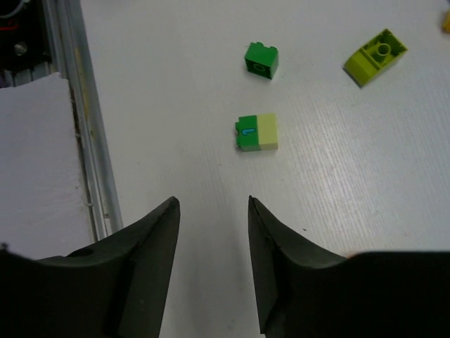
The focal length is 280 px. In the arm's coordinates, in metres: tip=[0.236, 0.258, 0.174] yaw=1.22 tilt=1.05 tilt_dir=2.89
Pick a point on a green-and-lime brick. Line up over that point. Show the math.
Green-and-lime brick: pixel (256, 130)
Where the gripper would land: (243, 210)
Offset right in the image: about 0.017 m
Offset up in the image: about 0.080 m
Image right, in the arm's axes = (cos(yaw), sin(yaw)) = (cos(1.22), sin(1.22)) = (0.344, 0.939)
Image up, in the arm's axes = (-sin(yaw), cos(yaw)) = (-0.939, 0.344)
Move = offset right * image right + offset up * image up = 0.017 * (0.344, 0.939) + 0.080 * (-0.939, 0.344) = (-0.069, 0.043) m
Goal = tip + move = (0.236, 0.258) + (-0.069, 0.043) = (0.167, 0.301) m
Distance to move = sqrt((-0.069)^2 + 0.043^2) = 0.081 m
Lined up before the move (within 0.02 m)? 0.081 >= 0.02, so no
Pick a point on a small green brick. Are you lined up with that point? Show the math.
Small green brick: pixel (261, 58)
Where the gripper would land: (243, 210)
Offset right in the image: about 0.023 m
Offset up in the image: about 0.158 m
Image right, in the arm's axes = (cos(yaw), sin(yaw)) = (cos(1.22), sin(1.22)) = (0.344, 0.939)
Image up, in the arm's axes = (-sin(yaw), cos(yaw)) = (-0.939, 0.344)
Move = offset right * image right + offset up * image up = 0.023 * (0.344, 0.939) + 0.158 * (-0.939, 0.344) = (-0.140, 0.076) m
Goal = tip + move = (0.236, 0.258) + (-0.140, 0.076) = (0.096, 0.334) m
Distance to move = sqrt((-0.140)^2 + 0.076^2) = 0.159 m
Lined up (within 0.02 m)? 0.159 >= 0.02, so no
